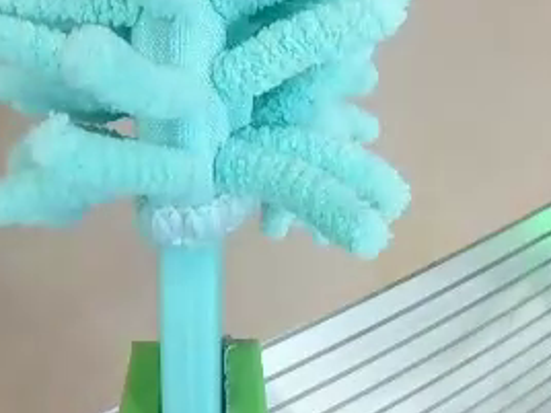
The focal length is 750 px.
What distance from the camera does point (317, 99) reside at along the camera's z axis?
0.11 m

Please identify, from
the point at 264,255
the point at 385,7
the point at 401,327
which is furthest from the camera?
the point at 401,327

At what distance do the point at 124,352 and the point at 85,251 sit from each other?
5.4 centimetres

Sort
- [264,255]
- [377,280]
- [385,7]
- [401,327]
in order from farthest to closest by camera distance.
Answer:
[401,327], [377,280], [264,255], [385,7]

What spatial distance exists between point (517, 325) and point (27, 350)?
522mm

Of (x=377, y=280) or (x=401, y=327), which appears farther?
(x=401, y=327)

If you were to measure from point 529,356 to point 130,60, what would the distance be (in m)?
0.71

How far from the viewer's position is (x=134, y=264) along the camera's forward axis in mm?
320

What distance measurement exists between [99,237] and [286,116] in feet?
0.70

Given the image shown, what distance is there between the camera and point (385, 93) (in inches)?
14.25

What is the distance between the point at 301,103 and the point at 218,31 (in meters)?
0.02

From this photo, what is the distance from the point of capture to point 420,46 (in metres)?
0.36

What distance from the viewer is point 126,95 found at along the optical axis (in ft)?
0.31

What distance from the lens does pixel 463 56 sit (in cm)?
38.1

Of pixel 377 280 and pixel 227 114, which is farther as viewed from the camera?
pixel 377 280

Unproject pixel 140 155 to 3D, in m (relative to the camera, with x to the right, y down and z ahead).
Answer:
(-0.018, -0.007, 0.101)

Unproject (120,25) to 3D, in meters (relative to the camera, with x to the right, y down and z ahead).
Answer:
(-0.021, -0.025, 0.097)

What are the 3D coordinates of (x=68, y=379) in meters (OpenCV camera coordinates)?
(-0.092, 0.078, 0.320)

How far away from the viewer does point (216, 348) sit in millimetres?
118

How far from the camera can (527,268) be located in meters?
0.68

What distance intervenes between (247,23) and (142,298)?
23.9cm

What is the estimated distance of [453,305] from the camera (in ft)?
2.10

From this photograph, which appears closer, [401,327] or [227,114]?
[227,114]
